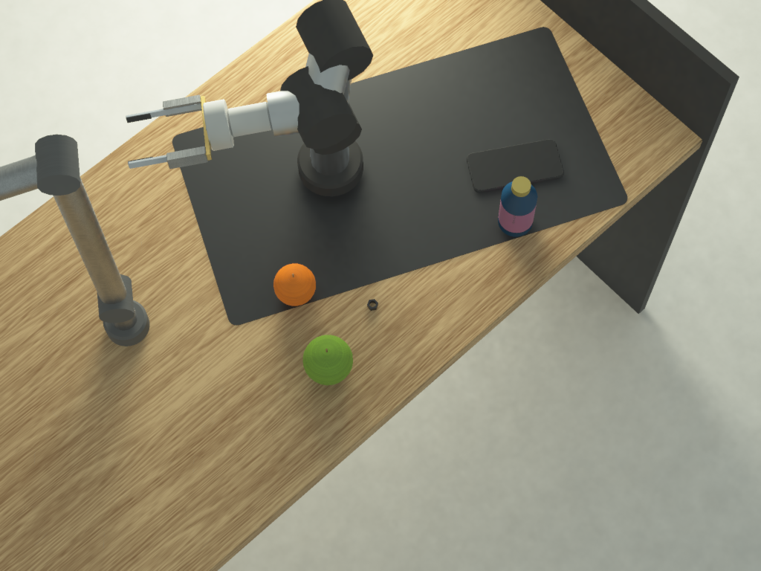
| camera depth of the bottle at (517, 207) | 2.2 m |
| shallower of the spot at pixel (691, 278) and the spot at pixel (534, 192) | the spot at pixel (534, 192) |
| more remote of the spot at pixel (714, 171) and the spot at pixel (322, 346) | the spot at pixel (714, 171) |
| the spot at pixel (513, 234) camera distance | 2.3 m |
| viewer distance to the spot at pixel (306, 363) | 2.2 m |
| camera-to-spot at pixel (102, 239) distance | 2.0 m |
